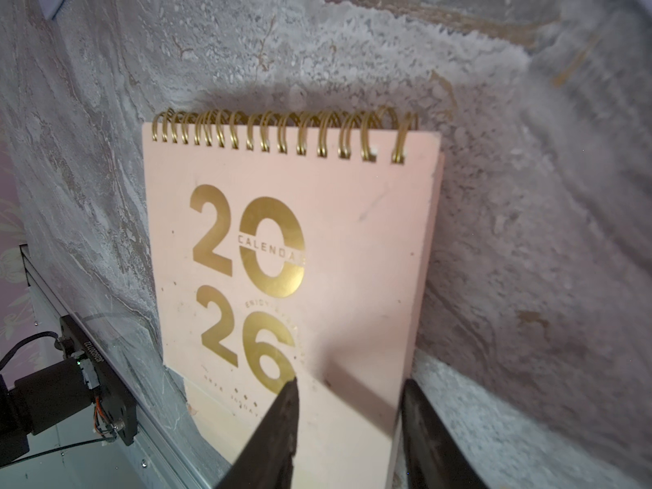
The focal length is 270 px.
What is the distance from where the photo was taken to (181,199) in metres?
0.138

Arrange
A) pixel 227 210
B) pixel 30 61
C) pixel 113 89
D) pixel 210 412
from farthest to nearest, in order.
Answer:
pixel 30 61 → pixel 113 89 → pixel 210 412 → pixel 227 210

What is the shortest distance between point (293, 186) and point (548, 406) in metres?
0.110

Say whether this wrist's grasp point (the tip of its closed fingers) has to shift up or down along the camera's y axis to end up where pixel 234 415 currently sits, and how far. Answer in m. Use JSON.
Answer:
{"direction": "down", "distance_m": 0.035}

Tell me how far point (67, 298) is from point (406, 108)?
521mm

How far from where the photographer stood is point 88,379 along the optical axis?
1.187 ft

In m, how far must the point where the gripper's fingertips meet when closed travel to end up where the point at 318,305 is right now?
0.031

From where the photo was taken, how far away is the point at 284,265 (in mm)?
105

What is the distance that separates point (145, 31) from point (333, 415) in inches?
8.99

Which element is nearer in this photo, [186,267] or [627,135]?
[627,135]

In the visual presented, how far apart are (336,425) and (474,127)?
11.0 centimetres

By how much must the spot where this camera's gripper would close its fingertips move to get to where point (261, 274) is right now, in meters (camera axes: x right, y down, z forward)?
(-0.034, -0.038, 0.018)

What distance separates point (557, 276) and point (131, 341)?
0.359 metres

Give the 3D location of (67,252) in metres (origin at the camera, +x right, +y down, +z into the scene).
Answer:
(-0.319, 0.008, 0.367)

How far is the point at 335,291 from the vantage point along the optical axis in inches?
3.70

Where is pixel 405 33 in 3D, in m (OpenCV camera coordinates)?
(0.027, -0.067, 0.090)

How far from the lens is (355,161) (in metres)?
0.082

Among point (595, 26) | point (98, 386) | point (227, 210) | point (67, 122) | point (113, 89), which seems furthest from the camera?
point (98, 386)

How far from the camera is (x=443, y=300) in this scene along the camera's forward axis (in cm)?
10.0

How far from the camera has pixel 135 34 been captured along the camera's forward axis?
18.5 centimetres

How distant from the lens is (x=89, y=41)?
0.731 feet

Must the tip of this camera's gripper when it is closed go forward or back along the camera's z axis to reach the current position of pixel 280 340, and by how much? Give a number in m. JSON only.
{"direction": "forward", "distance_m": 0.018}

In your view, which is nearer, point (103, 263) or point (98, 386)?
point (103, 263)

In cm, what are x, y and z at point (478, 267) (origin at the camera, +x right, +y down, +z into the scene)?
(5.3, 0.7, 9.1)

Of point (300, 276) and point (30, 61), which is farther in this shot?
point (30, 61)

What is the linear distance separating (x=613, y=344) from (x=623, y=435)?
0.089ft

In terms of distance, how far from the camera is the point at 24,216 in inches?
18.06
